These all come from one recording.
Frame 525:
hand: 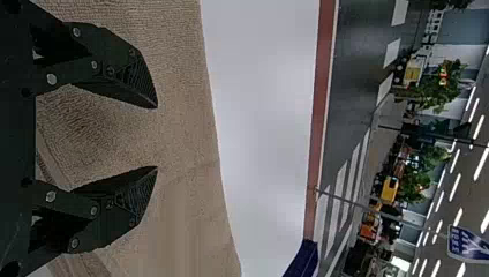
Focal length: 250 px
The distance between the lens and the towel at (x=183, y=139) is 10 inches.
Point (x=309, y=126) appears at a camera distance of 23 inches.
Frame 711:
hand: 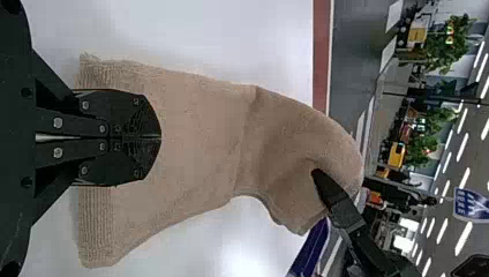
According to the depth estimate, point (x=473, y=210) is 101 inches from the camera.
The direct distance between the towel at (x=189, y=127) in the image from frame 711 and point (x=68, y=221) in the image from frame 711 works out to 5 inches.
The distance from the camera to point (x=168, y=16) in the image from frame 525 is 9 inches.
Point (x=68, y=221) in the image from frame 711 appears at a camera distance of 8 inches.
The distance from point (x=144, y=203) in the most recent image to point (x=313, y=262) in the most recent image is 92 inches.
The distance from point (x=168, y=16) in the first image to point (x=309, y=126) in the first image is 17 inches.
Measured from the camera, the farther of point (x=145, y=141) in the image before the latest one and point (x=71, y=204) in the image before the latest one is point (x=145, y=141) in the image before the latest one.
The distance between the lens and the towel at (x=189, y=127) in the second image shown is 11 inches.
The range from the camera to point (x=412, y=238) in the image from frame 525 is 327 inches.
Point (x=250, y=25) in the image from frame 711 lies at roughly 13 inches from the camera.
